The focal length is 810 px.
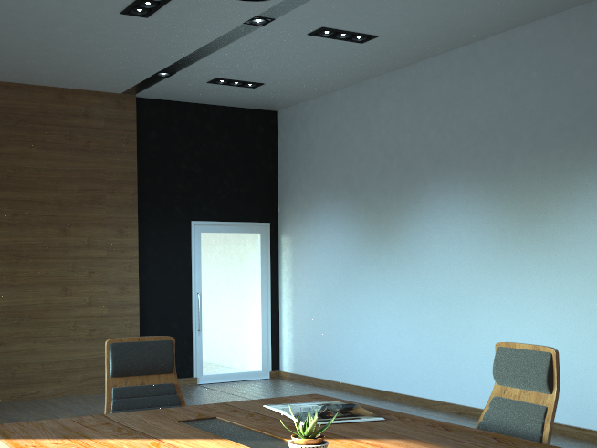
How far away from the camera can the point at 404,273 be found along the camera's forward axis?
29.8ft

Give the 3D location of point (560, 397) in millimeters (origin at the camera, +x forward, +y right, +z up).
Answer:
(7271, 2315, -1543)

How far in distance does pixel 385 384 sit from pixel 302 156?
3298 millimetres

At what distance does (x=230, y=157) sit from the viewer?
11.0 m

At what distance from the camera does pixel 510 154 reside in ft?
25.8

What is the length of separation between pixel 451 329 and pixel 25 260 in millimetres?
4897

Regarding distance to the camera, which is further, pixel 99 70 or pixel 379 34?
pixel 99 70

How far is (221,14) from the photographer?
7.18 m

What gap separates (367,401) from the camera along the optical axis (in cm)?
906

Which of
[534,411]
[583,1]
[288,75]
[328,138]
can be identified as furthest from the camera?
[328,138]

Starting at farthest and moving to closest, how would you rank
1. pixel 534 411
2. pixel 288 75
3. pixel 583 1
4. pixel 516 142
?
pixel 288 75, pixel 516 142, pixel 583 1, pixel 534 411

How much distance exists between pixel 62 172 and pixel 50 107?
781 millimetres

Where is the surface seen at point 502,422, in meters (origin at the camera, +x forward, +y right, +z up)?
(3.75, 0.94, -0.92)

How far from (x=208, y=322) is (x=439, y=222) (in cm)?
360

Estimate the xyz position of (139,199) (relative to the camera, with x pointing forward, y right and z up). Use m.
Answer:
(10.22, -2.02, 0.32)

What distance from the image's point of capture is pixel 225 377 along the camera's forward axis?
1074cm

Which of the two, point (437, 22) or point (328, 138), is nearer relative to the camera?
point (437, 22)

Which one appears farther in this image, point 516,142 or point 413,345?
point 413,345

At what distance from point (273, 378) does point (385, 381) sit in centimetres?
229

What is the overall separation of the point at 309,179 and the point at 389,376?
289 centimetres

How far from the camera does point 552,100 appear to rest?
7502mm

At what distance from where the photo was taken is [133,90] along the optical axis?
9.96 meters

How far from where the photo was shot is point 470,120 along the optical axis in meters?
8.33
